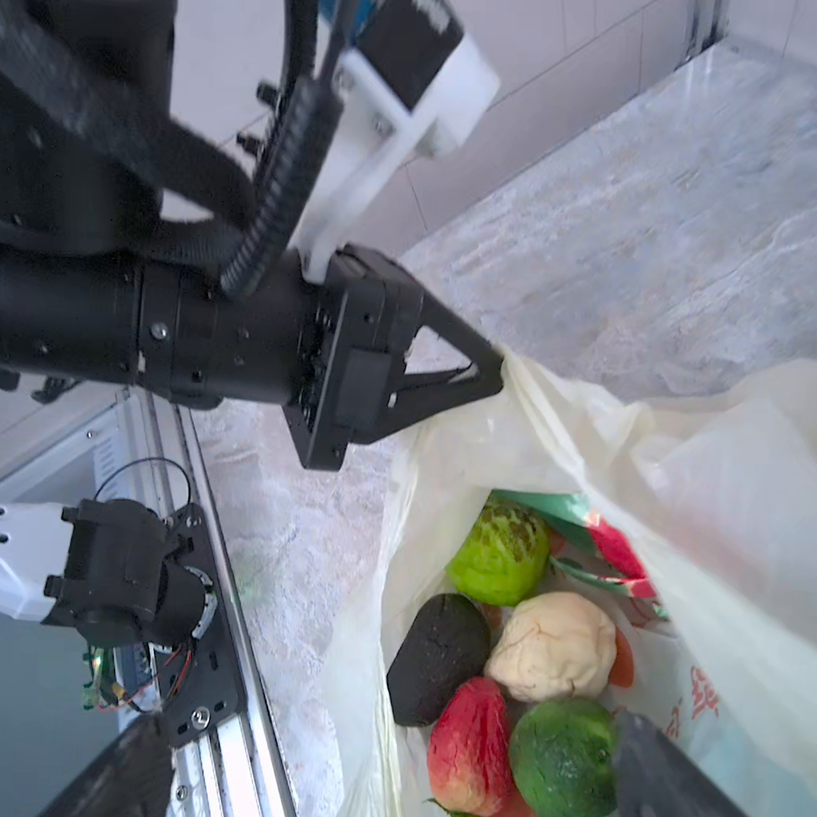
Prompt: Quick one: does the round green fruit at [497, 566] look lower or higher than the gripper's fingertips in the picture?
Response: Higher

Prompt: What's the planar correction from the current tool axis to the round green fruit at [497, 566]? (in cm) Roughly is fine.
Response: right 6, down 15

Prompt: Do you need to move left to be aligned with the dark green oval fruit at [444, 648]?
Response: No

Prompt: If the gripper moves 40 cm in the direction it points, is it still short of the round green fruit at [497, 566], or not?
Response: No

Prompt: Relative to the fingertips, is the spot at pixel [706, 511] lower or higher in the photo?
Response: Higher

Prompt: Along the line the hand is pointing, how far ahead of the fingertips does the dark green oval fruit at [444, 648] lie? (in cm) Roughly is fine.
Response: 19

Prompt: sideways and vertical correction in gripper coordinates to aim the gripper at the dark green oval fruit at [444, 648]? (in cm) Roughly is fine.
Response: right 3, down 19

